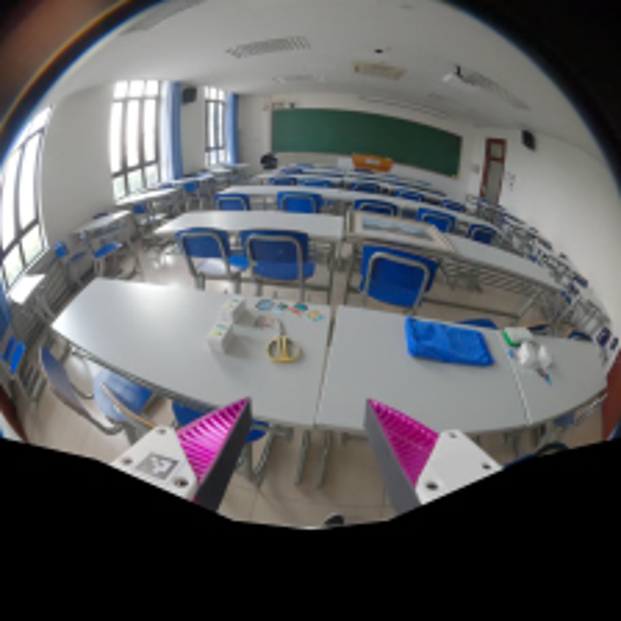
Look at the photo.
depth to the green chalkboard near (361, 134): 5.1 m.
deeper object, point (300, 248) vs the desk near (195, 347): Point (300, 248).
depth of point (511, 350): 0.6 m.
